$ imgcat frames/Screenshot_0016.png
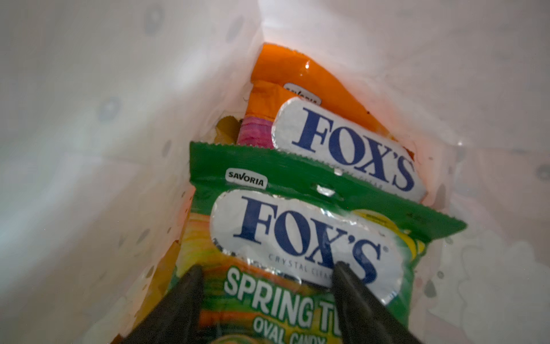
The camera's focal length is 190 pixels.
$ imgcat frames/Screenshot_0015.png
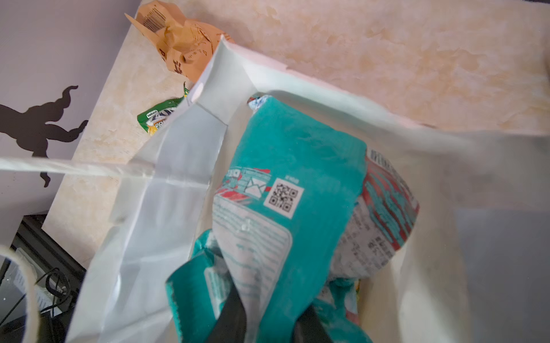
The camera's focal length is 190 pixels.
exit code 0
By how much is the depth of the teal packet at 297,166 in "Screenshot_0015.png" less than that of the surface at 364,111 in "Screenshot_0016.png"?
34 mm
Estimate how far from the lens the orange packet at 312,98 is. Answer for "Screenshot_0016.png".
Approx. 108 mm
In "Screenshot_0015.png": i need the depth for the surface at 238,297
Approx. 67 mm
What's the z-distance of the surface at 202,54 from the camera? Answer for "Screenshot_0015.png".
Approx. 294 mm
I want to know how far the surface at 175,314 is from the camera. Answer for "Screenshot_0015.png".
Approx. 78 mm
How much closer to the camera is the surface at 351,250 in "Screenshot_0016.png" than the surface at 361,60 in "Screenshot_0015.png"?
228 mm
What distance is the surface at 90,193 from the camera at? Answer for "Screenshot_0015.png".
Approx. 434 mm
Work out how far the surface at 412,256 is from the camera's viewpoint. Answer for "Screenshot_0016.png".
Approx. 102 mm
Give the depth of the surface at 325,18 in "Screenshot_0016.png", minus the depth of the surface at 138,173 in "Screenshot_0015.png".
-25 mm
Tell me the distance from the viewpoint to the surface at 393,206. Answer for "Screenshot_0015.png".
Approx. 83 mm
